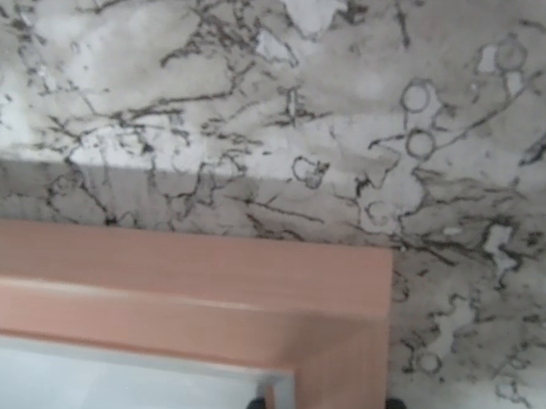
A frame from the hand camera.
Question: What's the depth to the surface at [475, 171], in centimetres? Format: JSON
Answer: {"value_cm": 7.4}

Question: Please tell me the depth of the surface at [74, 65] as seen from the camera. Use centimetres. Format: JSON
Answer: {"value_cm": 9.2}

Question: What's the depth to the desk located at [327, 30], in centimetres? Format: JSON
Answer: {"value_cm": 7.4}

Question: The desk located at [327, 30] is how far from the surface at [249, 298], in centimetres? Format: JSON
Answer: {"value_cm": 4.7}

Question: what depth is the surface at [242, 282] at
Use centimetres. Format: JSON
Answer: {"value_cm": 7.7}

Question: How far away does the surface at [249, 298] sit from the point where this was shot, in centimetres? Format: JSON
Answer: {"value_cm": 7.4}

